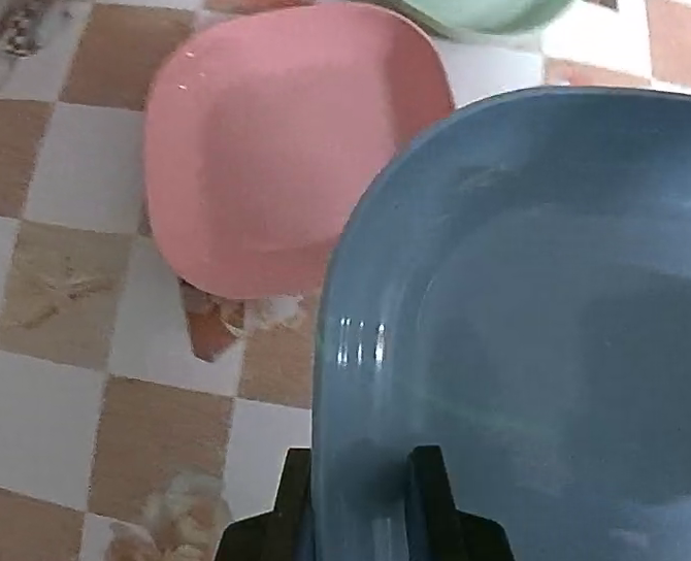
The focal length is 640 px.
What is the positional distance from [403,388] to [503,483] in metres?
0.032

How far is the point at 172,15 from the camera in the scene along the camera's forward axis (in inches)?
12.23

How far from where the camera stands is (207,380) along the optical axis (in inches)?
10.63

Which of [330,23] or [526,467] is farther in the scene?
[330,23]

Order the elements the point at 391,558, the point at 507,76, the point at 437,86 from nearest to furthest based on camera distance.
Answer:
the point at 391,558, the point at 437,86, the point at 507,76

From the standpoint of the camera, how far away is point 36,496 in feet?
0.841

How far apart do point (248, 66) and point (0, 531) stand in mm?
252

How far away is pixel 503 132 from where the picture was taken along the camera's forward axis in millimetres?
120

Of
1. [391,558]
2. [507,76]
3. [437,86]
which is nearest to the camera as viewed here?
[391,558]

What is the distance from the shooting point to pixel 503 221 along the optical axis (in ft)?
0.439

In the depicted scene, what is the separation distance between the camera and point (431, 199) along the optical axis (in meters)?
0.124

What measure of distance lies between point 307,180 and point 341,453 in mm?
188

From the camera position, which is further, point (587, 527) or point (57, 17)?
point (57, 17)

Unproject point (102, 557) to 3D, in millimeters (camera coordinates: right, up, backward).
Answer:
(-110, -123, -251)

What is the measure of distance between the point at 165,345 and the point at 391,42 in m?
0.173

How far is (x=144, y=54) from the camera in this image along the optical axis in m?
0.305

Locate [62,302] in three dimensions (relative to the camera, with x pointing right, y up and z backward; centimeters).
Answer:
(-13.3, -0.9, -27.6)

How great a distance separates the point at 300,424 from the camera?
265 millimetres

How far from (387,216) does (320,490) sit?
5.2cm

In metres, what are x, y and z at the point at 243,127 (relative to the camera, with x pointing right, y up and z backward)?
(-0.048, 0.072, -0.290)

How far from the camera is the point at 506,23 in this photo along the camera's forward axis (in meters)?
0.307

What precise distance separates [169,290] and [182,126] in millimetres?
76

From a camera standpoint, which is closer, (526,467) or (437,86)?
(526,467)
